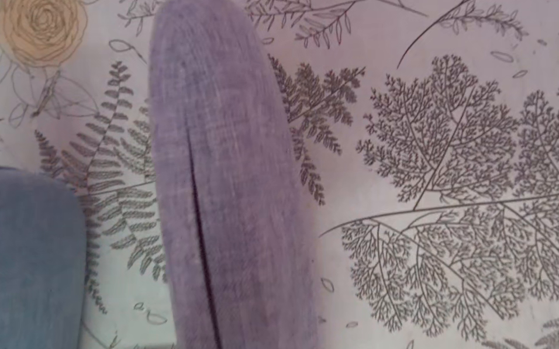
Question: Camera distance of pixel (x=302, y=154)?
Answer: Close to 17.0 centimetres.

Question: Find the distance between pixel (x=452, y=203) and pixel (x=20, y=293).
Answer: Approximately 16.1 centimetres.

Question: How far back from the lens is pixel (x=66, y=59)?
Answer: I'd estimate 17.0 centimetres.

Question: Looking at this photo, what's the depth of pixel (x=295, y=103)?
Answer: It's roughly 17.1 centimetres from the lens.

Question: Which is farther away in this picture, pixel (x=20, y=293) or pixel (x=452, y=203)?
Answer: Pixel (x=452, y=203), I'd say.

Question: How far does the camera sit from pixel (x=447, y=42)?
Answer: Roughly 16.4 centimetres.

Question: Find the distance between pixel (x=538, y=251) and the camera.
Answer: 15.6 centimetres or so.

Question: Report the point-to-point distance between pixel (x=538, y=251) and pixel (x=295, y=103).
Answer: That's roughly 11.8 centimetres.

